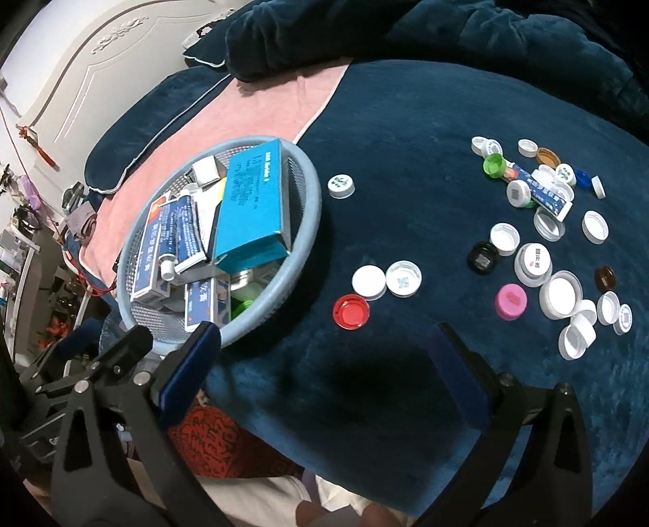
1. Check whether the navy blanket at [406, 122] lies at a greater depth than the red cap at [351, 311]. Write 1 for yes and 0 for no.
1
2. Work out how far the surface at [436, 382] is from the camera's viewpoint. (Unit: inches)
6.4 inches
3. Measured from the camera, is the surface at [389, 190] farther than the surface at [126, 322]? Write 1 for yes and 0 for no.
1
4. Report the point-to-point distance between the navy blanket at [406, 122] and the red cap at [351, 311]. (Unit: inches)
11.6 inches
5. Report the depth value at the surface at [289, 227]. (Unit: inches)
7.0 inches
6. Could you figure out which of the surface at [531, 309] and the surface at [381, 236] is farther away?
The surface at [381, 236]
